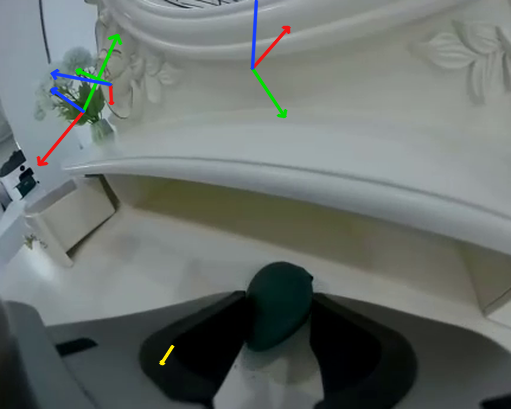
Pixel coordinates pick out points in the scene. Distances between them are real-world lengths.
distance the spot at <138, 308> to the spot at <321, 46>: 24.8 centimeters
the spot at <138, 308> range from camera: 12.3 centimeters
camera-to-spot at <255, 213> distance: 18.5 centimeters
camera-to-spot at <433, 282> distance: 8.9 centimeters
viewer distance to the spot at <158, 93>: 20.8 centimeters
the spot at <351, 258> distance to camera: 12.3 centimeters
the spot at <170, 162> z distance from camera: 9.3 centimeters
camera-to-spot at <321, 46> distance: 10.1 centimeters
